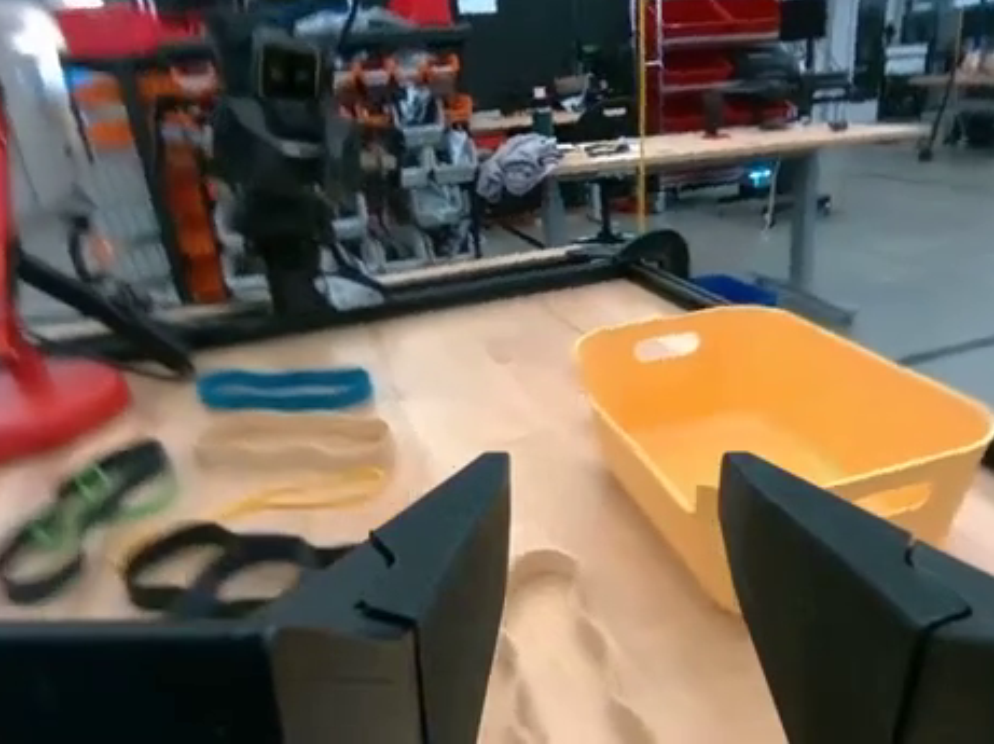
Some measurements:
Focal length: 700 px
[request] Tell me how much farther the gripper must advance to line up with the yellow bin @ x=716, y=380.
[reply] Something like 0.335 meters.
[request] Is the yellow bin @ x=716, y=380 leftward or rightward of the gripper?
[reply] Right.
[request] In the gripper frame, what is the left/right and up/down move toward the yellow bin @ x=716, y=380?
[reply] The gripper should go 0.102 meters right and 0.120 meters down.
